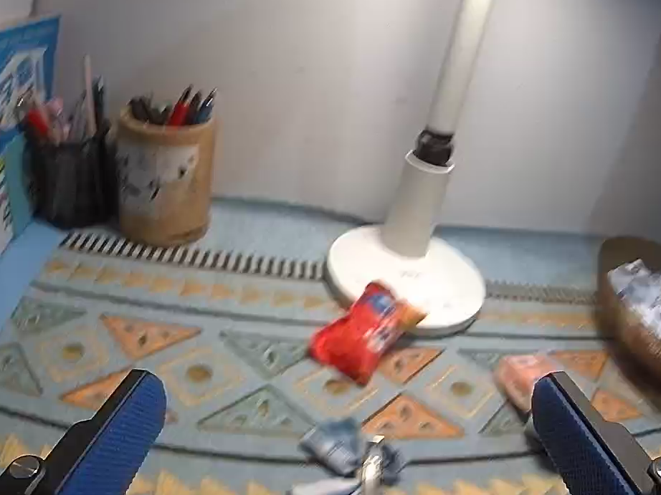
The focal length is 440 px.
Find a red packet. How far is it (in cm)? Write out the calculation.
Pixel: (365, 332)
Edges: (332, 368), (395, 295)
Apparent size = √((395 − 332)² + (368 − 295)²) = 96 px
Physical size ≈ 7.8 cm
Distance = focal length × physical size ÷ apparent size = 440 × 7.8 ÷ 96 = 35.8 cm
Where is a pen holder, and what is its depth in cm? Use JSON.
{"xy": [164, 181], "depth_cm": 36.4}
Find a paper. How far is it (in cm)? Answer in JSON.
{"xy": [347, 478], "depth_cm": 24.6}
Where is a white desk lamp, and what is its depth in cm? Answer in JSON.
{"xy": [408, 271], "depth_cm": 42.3}
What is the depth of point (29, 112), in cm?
32.8
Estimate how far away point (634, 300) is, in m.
0.388
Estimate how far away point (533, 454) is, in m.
0.281
